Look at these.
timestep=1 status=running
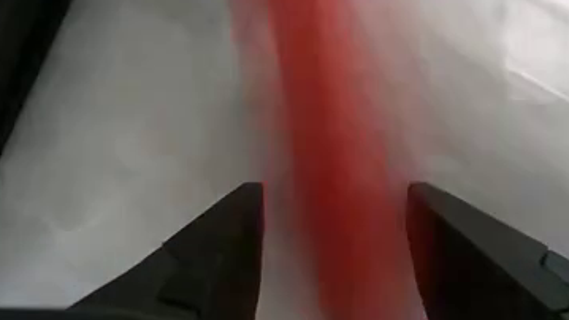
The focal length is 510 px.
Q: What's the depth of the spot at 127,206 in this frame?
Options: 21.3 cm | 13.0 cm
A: 13.0 cm
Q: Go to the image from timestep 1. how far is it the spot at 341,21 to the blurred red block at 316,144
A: 2.7 cm.
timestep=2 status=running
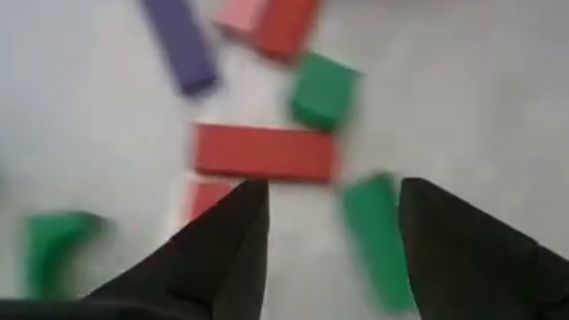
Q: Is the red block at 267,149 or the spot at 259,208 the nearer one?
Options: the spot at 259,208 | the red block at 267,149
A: the spot at 259,208
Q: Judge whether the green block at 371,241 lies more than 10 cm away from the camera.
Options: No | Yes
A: Yes
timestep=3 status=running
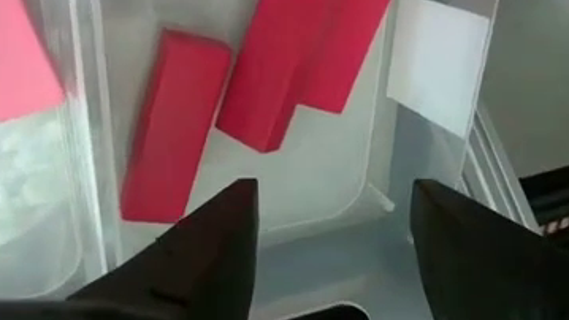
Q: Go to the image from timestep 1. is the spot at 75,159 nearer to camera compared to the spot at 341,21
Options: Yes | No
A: No
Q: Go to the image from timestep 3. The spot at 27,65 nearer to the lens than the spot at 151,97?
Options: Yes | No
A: Yes
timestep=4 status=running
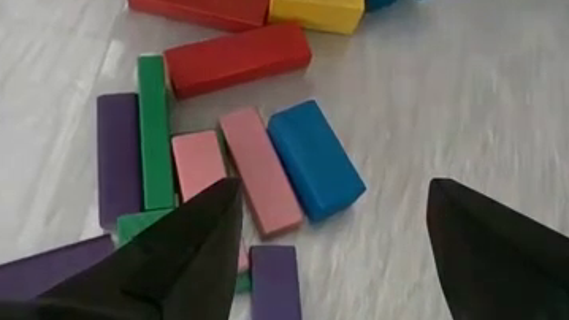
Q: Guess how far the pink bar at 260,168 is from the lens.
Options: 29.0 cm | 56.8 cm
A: 29.0 cm
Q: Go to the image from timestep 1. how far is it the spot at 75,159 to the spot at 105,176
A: 1.0 cm.
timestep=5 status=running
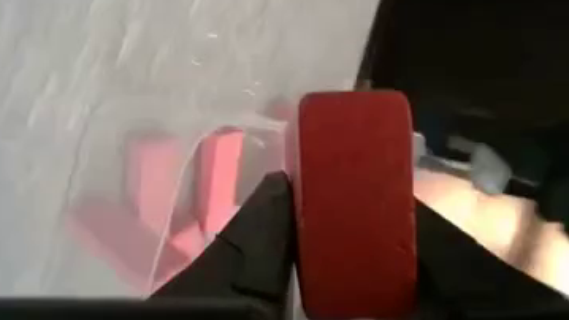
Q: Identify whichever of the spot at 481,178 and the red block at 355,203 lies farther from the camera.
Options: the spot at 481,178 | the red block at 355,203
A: the spot at 481,178
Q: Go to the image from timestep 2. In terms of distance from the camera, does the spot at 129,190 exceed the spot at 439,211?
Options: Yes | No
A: Yes
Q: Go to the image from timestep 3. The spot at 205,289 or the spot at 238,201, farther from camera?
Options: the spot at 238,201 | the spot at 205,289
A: the spot at 238,201
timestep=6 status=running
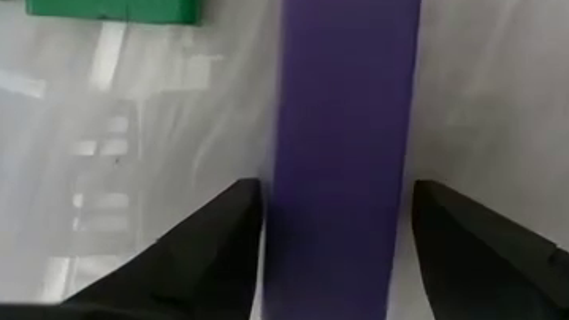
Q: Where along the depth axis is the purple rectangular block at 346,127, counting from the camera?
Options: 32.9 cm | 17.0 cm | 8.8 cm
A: 8.8 cm
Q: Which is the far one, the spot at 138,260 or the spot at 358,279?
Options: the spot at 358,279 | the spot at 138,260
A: the spot at 358,279
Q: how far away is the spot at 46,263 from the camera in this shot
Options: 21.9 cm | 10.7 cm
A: 10.7 cm
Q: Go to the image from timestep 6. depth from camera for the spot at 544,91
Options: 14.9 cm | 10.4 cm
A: 10.4 cm
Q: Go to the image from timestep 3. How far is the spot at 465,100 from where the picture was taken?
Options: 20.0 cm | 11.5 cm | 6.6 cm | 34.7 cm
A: 20.0 cm
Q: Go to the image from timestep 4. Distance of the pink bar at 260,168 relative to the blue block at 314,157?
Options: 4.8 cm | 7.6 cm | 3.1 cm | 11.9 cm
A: 3.1 cm
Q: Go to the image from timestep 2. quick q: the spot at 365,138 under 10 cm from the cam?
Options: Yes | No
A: No
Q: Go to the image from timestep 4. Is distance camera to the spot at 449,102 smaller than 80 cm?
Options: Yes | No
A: Yes
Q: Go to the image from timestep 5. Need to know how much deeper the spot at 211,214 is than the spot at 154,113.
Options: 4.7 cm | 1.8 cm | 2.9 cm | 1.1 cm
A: 4.7 cm
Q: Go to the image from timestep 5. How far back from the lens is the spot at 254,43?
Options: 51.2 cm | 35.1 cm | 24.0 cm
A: 35.1 cm
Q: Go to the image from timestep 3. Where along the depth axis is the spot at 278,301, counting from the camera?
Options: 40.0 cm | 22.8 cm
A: 22.8 cm
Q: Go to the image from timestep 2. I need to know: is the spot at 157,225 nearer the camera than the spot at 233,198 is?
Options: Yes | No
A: No
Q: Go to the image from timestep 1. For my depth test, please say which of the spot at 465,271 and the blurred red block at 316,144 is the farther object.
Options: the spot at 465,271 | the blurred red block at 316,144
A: the blurred red block at 316,144
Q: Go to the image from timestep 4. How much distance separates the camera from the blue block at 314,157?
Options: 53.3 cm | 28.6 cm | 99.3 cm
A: 28.6 cm
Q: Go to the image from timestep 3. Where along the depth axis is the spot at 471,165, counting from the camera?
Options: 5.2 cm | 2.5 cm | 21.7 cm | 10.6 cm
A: 21.7 cm
